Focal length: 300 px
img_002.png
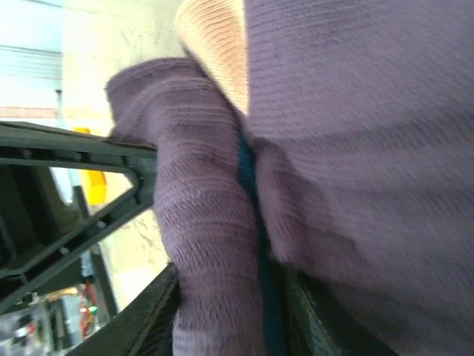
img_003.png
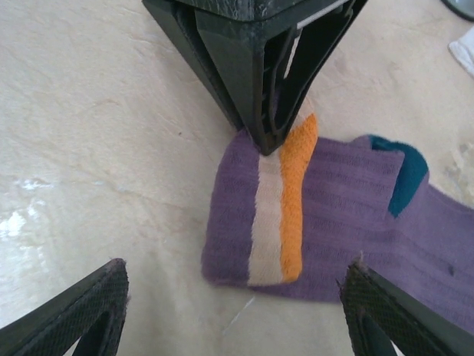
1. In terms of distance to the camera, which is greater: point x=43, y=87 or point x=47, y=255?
Point x=43, y=87, by depth.
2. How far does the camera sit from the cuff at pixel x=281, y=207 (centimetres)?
Approximately 13.0 cm.
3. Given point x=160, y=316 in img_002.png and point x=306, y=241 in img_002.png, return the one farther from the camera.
Point x=306, y=241 in img_002.png is the more distant one.
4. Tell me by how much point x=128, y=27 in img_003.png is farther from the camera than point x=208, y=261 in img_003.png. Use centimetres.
That's about 4.6 cm.
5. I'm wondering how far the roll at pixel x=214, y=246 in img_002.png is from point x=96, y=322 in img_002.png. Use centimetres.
Best guess: 35.5 cm.
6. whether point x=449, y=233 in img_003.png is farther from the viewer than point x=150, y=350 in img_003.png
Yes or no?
yes
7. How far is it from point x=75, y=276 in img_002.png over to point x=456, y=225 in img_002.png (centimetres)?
Looks like 40.5 cm.
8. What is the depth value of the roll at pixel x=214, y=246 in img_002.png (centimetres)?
7.6 cm.
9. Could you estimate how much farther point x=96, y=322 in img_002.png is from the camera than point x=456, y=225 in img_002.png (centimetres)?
Looks like 29.2 cm.
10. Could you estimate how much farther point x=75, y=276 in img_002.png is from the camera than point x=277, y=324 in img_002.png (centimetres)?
28.3 cm farther.
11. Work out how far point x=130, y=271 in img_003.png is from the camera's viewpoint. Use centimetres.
Looks like 12.7 cm.
